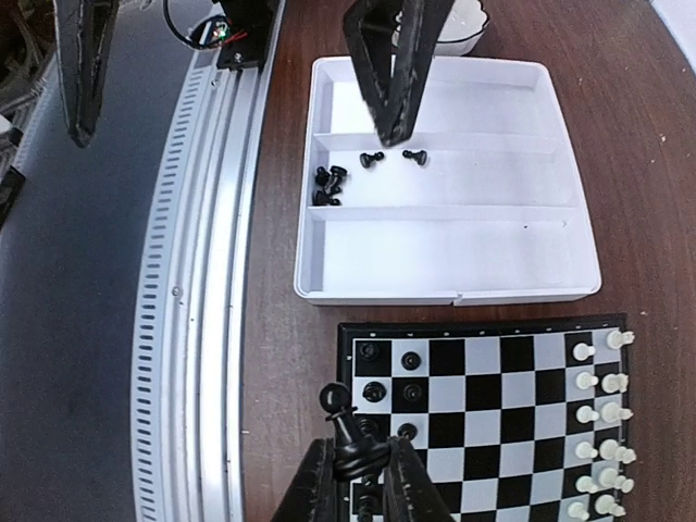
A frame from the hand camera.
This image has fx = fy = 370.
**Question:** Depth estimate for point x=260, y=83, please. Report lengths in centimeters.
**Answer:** Roughly 42.1 cm from the viewpoint.

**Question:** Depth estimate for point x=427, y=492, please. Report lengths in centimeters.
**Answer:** Roughly 6.6 cm from the viewpoint.

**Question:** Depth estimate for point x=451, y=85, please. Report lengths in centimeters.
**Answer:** Roughly 39.3 cm from the viewpoint.

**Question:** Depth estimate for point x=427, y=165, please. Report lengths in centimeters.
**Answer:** Roughly 36.5 cm from the viewpoint.

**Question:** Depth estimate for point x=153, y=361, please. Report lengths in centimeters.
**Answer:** Roughly 33.0 cm from the viewpoint.

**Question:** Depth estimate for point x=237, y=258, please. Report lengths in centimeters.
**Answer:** Roughly 35.6 cm from the viewpoint.

